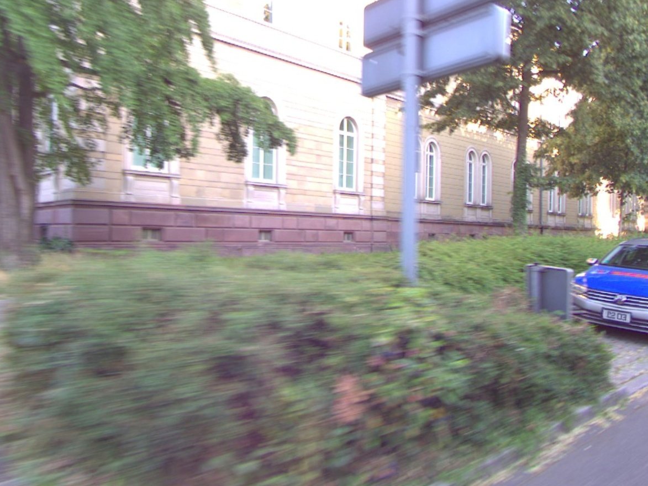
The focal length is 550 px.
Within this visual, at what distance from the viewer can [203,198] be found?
19.5 meters

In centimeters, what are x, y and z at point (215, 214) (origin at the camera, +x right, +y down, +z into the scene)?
(-399, -102, 1982)

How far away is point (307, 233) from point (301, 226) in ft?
1.52

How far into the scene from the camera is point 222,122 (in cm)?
1320

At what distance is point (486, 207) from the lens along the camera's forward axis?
36.3 m

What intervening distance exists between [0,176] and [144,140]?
176 inches

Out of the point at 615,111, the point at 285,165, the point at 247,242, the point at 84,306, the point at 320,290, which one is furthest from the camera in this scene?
the point at 285,165

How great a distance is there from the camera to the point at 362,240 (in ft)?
85.9

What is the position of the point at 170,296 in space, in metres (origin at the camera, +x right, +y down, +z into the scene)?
(-1.12, 0.38, 3.92)

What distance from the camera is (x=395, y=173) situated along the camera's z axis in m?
29.1

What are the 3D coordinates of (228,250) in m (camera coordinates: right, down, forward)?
(-3.57, 0.26, 20.11)

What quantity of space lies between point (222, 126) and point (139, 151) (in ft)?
9.66

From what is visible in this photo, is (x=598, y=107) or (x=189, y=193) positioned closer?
(x=598, y=107)

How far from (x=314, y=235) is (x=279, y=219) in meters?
2.15

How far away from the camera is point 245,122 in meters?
11.3

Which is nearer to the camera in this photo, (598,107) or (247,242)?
(598,107)

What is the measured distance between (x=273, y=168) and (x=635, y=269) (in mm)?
15360

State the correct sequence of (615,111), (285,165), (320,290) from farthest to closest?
1. (285,165)
2. (615,111)
3. (320,290)

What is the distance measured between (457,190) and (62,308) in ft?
104

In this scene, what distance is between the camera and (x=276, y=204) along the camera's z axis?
2216 centimetres

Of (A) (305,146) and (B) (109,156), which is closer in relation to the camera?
(B) (109,156)

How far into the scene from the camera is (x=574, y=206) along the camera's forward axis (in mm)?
47142

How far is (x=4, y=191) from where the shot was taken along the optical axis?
34.3 ft
